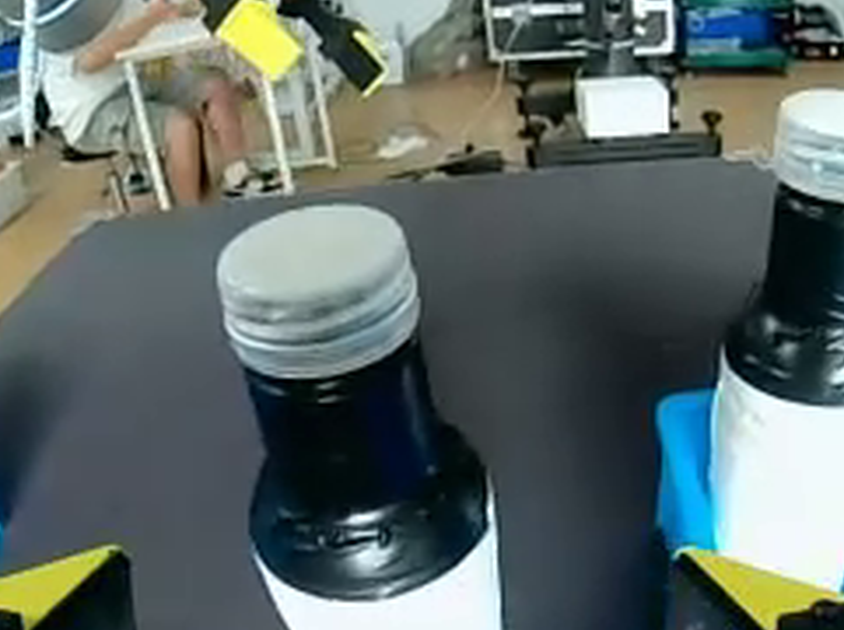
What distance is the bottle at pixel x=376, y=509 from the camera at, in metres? 0.158 m
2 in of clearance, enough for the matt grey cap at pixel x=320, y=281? yes
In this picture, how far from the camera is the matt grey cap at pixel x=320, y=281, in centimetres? 13.5 cm
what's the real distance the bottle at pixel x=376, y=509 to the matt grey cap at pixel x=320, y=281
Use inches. 2.2 in
